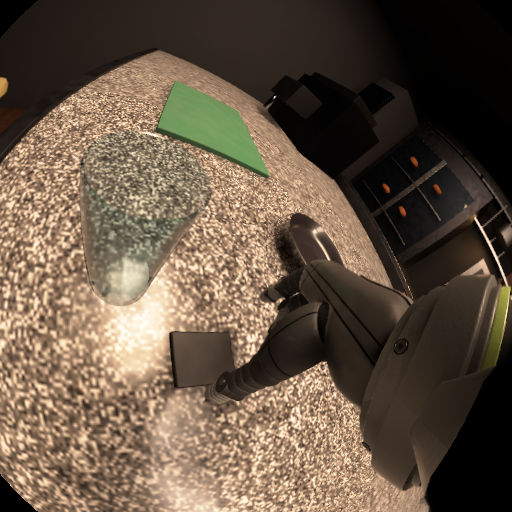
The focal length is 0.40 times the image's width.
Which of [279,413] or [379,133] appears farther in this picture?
[379,133]

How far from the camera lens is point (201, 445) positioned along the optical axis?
0.115m

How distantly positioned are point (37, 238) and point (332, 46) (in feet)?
9.195

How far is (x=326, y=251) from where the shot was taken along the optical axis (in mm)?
427

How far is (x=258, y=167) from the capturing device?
17.46 inches

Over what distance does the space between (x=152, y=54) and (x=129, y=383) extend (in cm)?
135.8

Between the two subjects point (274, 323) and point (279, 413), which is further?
point (279, 413)

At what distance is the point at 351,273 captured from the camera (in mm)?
87

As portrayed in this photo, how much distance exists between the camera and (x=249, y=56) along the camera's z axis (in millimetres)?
1356

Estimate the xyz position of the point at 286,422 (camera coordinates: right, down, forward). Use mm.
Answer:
(35, 191, 176)

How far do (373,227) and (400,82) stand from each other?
110.57 inches

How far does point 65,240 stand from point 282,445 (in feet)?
1.000

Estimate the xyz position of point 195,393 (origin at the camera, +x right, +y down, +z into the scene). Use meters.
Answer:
(-0.053, 0.120, 0.143)

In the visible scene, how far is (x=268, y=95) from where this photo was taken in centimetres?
182.7

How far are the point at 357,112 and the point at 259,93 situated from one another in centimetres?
160.5

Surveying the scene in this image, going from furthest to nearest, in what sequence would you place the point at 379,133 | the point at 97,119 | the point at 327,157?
the point at 379,133 > the point at 327,157 > the point at 97,119

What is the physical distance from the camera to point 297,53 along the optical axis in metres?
1.366

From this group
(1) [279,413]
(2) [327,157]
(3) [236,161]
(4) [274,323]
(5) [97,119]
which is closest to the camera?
(4) [274,323]

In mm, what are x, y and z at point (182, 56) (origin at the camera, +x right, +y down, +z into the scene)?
(-717, -1947, 1194)

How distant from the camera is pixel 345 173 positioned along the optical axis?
7.658 feet

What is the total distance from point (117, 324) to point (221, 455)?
0.490 ft

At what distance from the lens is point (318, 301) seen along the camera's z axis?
3.32 inches

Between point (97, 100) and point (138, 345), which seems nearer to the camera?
point (138, 345)
